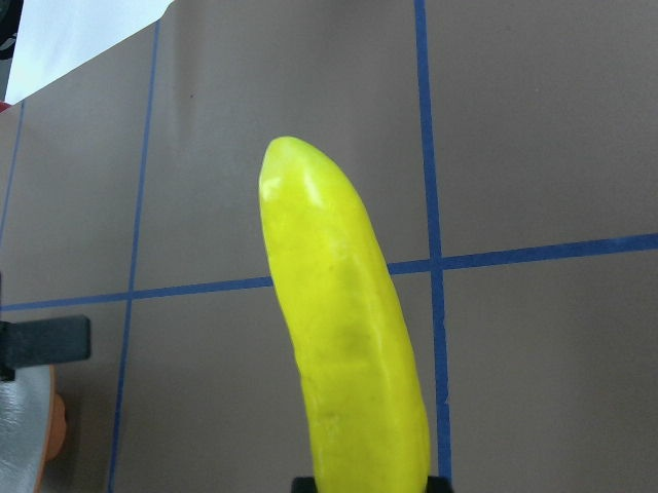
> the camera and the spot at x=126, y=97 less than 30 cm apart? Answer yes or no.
No.
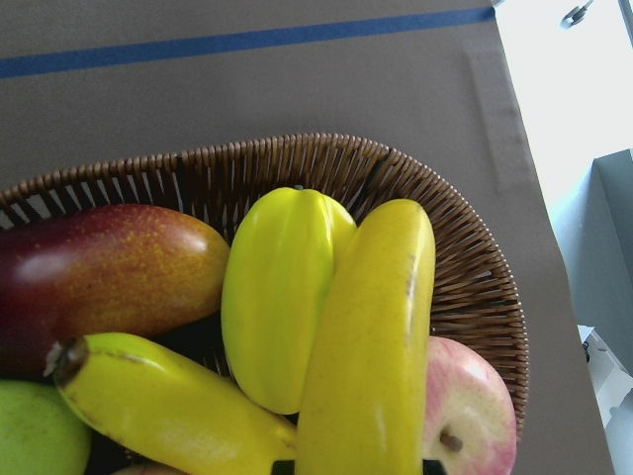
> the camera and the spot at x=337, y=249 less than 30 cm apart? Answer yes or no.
Yes.
